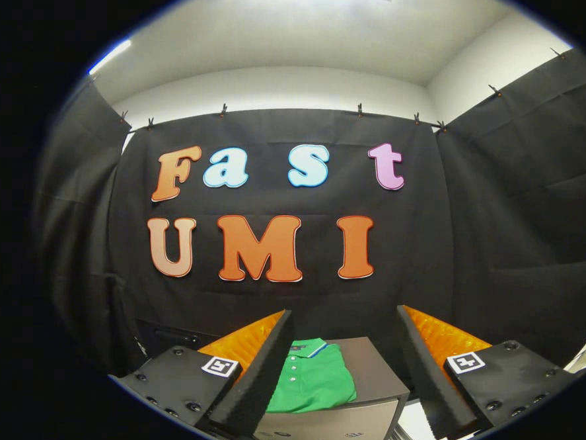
1. Checking: how far is pixel (390, 260) from pixel (310, 218)? (Unit: m)
approx. 0.437 m
2. Are the camera and pixel (210, 141) separated by more than 0.5 m?
yep
3. What's the depth to pixel (390, 260)? (Unit: m)
approx. 0.928 m
4. I'd like the distance from the camera to pixel (513, 201). (Unit: m)
approx. 0.595 m
5. how far away is pixel (415, 95) from the camera in this shot
(Unit: m)
approx. 1.761 m
6. Determine the distance from pixel (210, 141) to pixel (513, 201). (Unit: m)
approx. 1.607 m
7. Is pixel (304, 90) nearer to the point the photo was taken from than pixel (310, 218)?
nope
